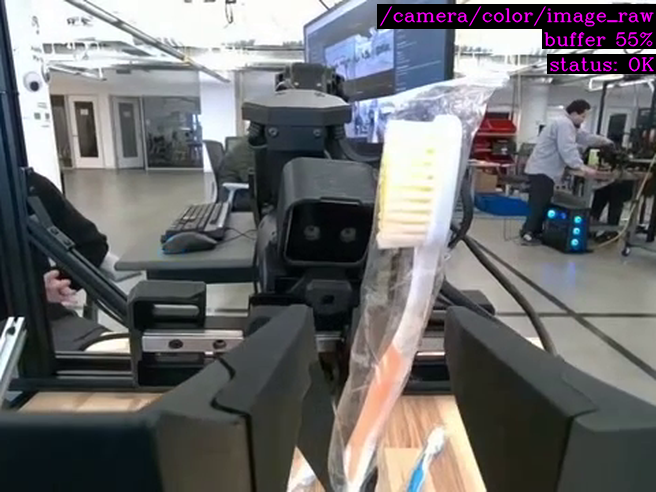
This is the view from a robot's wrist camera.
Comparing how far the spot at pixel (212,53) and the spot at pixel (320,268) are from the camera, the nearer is the spot at pixel (320,268).
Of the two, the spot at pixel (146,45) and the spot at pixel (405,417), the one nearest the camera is the spot at pixel (405,417).
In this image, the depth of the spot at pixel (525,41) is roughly 5.15 metres.
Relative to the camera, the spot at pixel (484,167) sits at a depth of 5.64 metres.
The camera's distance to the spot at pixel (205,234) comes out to 1.08 metres.
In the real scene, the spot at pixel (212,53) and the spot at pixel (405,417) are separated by 5.42 metres, point to point.
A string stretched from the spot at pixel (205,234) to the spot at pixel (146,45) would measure 4.86 metres.
